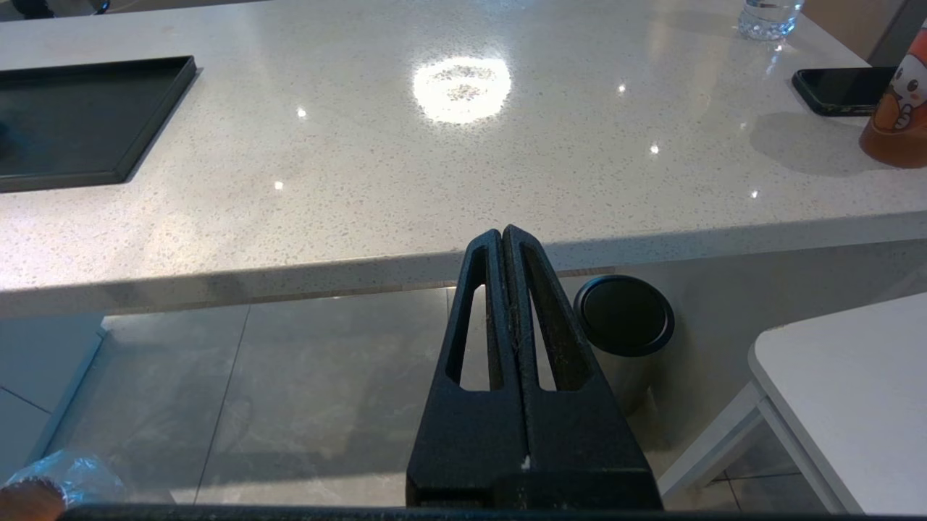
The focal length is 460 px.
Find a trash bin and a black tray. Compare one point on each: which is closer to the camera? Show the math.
Trash bin: pixel (623, 310), depth ~ 94.2 cm
Black tray: pixel (85, 113), depth ~ 53.5 cm
Comparison: 53.5 < 94.2
Closer to the camera: black tray
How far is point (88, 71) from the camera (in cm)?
59.2
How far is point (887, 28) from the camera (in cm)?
180.3
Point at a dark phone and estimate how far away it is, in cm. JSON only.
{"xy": [841, 91], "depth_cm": 47.0}
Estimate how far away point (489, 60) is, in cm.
57.3
